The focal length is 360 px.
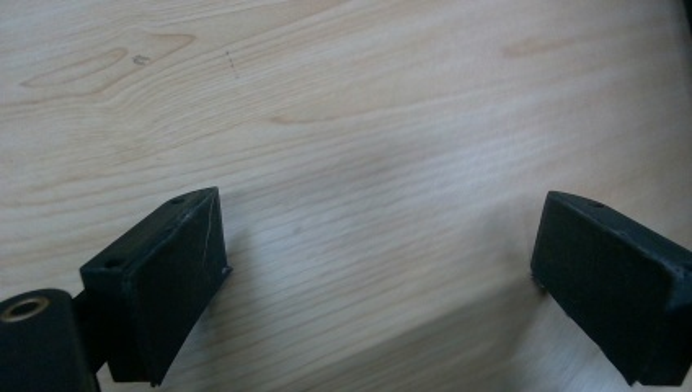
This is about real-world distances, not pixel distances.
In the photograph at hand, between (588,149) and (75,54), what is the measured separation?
18.5 centimetres

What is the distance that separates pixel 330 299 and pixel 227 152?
0.06 meters

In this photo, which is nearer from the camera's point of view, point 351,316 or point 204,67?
point 351,316

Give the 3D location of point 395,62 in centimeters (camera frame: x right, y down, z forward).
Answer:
(1.8, -4.9, 13.1)

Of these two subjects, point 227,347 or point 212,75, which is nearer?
point 227,347

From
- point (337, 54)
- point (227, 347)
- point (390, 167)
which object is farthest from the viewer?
point (337, 54)

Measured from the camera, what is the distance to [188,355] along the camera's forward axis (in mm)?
85

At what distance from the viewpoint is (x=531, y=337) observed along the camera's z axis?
3.55 inches

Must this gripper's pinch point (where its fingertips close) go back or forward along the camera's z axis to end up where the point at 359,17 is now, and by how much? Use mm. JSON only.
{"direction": "forward", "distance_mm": 27}

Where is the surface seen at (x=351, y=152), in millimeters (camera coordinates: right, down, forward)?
(2, -14, 114)

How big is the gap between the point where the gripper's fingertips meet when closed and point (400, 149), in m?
0.02

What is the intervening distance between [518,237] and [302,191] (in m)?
0.06

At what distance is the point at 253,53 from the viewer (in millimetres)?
132

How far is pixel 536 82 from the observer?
0.13 meters

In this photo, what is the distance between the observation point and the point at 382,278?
97 millimetres

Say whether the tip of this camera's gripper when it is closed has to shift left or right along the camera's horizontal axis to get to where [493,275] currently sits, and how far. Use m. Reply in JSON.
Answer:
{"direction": "right", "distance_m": 0.031}

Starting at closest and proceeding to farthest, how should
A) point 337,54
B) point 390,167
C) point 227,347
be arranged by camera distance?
point 227,347
point 390,167
point 337,54

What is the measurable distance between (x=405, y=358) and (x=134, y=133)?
0.355ft

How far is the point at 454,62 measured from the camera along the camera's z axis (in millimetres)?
131

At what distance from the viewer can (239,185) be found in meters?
0.11

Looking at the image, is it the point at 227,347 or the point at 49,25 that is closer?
the point at 227,347

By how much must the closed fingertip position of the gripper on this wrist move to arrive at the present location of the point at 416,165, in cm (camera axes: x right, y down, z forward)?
(1.3, -1.7, -0.2)

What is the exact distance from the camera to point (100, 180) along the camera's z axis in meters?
0.11

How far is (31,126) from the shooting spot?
11.7cm

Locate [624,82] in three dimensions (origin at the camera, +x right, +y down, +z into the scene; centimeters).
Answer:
(10.1, -4.1, 12.8)

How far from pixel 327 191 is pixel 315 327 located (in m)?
0.04

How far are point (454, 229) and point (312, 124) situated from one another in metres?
0.06
